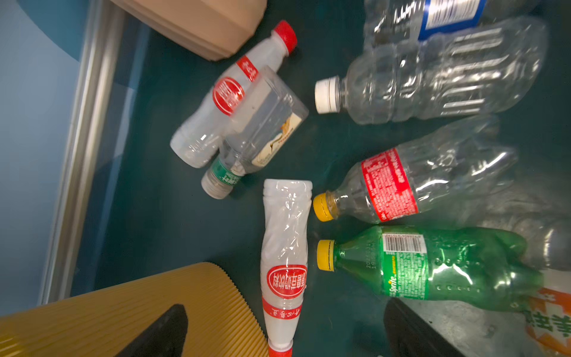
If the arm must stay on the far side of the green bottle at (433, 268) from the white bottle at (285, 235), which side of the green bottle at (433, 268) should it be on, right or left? right
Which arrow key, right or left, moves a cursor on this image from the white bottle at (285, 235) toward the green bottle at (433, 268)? right
